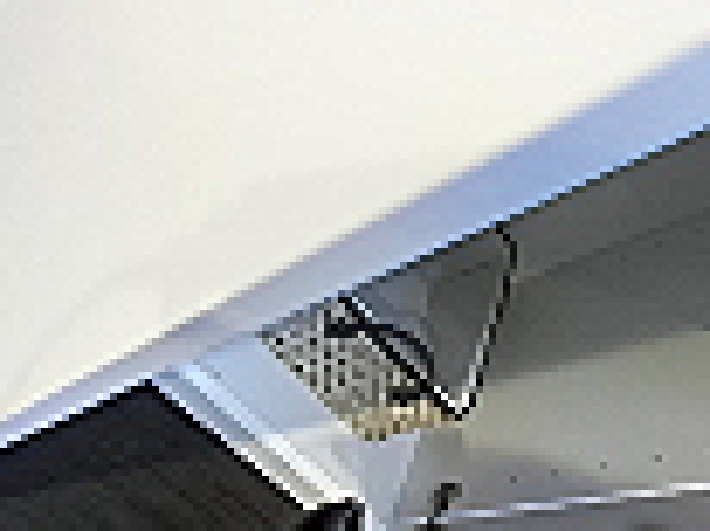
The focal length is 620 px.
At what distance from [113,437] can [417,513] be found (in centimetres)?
42.4

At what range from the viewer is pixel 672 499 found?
1.974ft

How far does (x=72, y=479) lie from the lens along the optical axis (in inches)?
29.37

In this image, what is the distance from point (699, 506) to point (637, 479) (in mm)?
77

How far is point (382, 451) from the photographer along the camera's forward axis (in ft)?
3.162

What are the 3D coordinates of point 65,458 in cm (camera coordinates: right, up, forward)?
(-32.7, -22.1, 74.9)

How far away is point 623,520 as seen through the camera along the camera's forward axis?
1.993 ft

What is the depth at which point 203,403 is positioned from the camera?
2.777 feet

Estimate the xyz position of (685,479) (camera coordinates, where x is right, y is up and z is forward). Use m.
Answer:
(0.345, -0.224, 0.607)

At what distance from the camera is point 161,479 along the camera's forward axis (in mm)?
815

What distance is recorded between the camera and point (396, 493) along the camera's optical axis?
95.2 centimetres

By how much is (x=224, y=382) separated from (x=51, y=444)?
0.647 feet

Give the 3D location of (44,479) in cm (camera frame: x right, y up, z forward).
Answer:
(-33.9, -23.7, 72.8)

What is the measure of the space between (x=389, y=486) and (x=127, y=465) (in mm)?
376

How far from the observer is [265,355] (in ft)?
2.879

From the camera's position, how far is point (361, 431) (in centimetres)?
94.2
